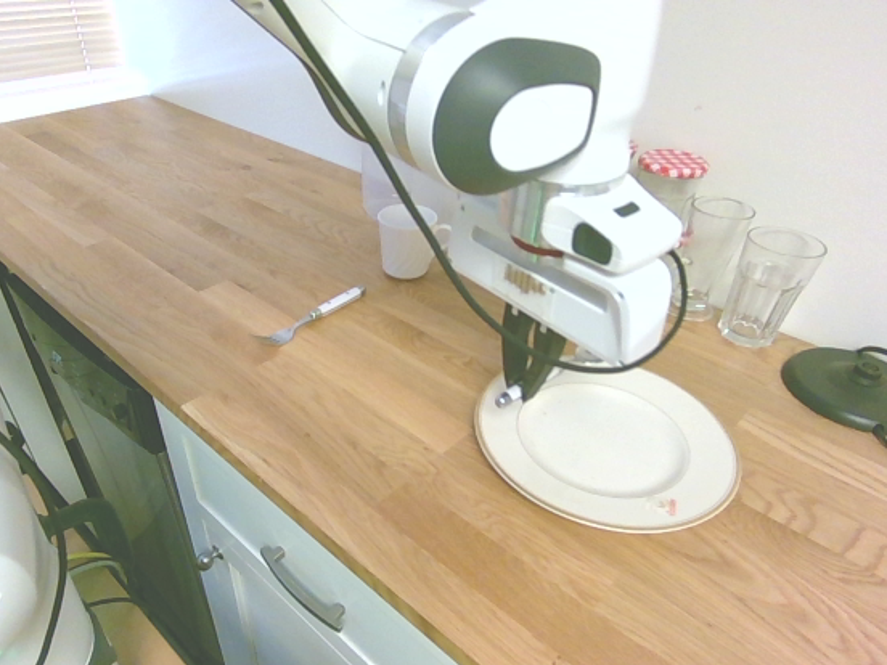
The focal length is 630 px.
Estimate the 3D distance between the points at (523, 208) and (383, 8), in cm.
15.5
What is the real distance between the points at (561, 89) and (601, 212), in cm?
10.3
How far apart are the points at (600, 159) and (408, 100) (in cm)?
13.8
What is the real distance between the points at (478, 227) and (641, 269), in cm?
15.1
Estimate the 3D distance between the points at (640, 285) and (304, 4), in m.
0.272
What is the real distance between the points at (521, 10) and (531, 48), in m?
0.028
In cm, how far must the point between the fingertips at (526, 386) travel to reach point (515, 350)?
4.3
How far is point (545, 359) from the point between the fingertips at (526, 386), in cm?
5.4
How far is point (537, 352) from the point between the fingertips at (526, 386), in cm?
5.6
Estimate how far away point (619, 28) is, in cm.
35.7
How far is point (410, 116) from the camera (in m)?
0.360
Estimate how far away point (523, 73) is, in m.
0.324
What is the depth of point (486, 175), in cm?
35.6
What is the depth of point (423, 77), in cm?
34.6
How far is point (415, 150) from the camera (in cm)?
37.4
